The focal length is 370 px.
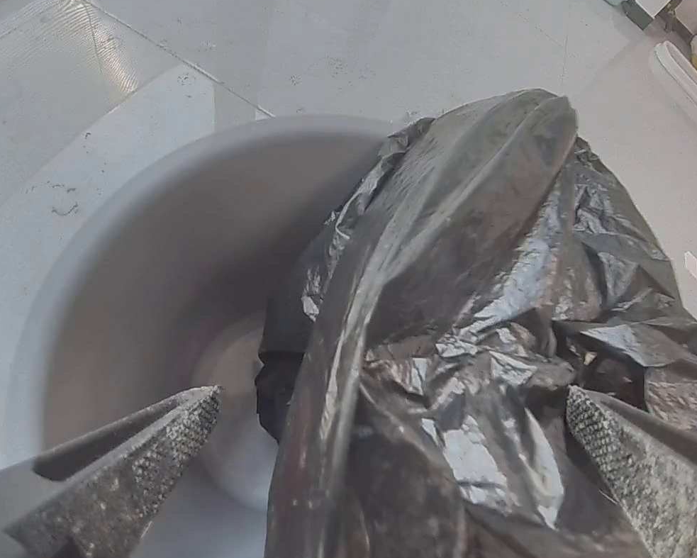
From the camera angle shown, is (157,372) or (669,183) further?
(669,183)

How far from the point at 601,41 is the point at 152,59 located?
4.571 ft

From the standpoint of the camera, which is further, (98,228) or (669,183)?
(669,183)

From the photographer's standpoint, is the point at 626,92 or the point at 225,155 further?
the point at 626,92

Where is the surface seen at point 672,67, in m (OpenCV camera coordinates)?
(1.578, -0.978, 1.205)

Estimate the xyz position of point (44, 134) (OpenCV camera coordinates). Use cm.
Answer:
(-33.6, -14.2, 31.9)

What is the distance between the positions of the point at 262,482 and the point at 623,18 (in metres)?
2.334

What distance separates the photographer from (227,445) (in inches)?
10.90

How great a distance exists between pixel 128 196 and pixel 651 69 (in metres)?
1.819

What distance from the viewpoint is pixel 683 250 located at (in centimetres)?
61.7

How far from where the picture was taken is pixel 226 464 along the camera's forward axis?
271 mm

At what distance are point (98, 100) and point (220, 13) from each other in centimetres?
23.3

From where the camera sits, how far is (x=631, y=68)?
3.162 ft

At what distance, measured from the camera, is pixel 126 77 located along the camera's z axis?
370 millimetres

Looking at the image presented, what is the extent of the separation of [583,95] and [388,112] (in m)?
0.594

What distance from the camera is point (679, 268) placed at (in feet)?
1.933

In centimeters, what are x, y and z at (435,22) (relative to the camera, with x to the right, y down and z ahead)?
(16.6, -50.3, 60.7)

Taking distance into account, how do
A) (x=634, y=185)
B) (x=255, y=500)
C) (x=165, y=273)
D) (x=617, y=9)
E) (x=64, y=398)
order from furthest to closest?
1. (x=617, y=9)
2. (x=634, y=185)
3. (x=255, y=500)
4. (x=165, y=273)
5. (x=64, y=398)

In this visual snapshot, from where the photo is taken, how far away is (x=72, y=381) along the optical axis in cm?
9.7

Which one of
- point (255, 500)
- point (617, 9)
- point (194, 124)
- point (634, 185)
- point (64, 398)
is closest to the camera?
point (64, 398)

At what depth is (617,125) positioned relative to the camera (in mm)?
714

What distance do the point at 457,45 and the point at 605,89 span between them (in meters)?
0.530

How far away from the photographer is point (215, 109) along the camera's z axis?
0.394 meters
